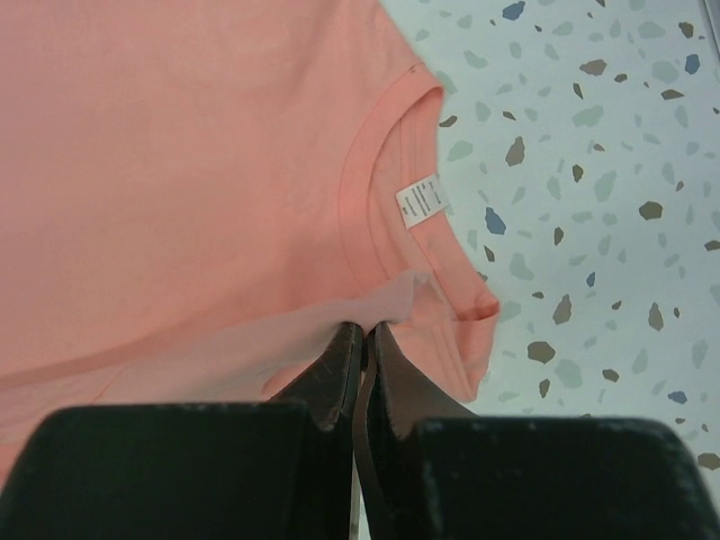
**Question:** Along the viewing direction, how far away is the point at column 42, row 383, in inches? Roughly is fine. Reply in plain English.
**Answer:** The point at column 42, row 383 sits 11 in from the camera.

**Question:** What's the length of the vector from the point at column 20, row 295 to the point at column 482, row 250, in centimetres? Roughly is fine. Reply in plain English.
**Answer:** The real-world distance between the point at column 20, row 295 and the point at column 482, row 250 is approximately 31 cm.

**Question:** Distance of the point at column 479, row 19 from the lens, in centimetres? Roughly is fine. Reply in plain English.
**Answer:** The depth of the point at column 479, row 19 is 31 cm.

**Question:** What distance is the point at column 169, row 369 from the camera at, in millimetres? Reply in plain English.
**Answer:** The camera is separated from the point at column 169, row 369 by 287 mm.

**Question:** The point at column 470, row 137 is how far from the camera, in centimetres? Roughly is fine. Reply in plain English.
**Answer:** The range from the camera to the point at column 470, row 137 is 31 cm.

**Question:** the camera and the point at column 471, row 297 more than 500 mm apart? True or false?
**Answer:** False

